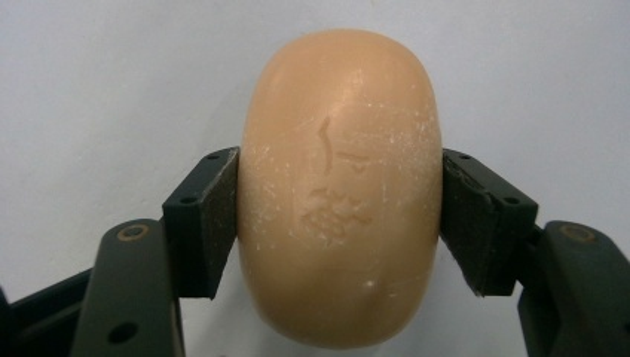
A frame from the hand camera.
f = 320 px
The spot at pixel column 127, row 18 is how far from the camera? Tell me briefly. The distance from the camera to the spot at pixel column 127, row 18 is 0.133 m.
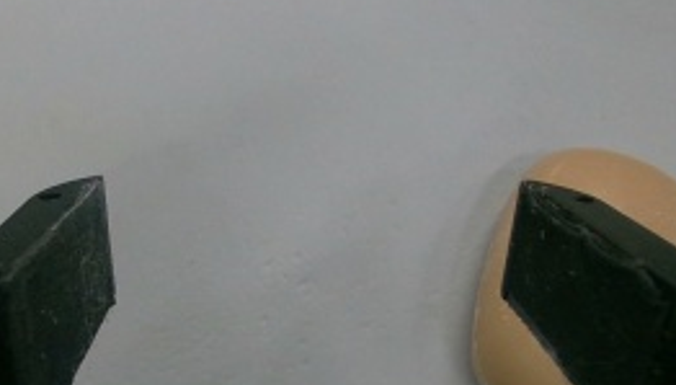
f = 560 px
The spot at pixel column 347, row 133 is how far from the camera? Tell me briefly. The distance from the camera to the spot at pixel column 347, row 133 is 0.203 m.
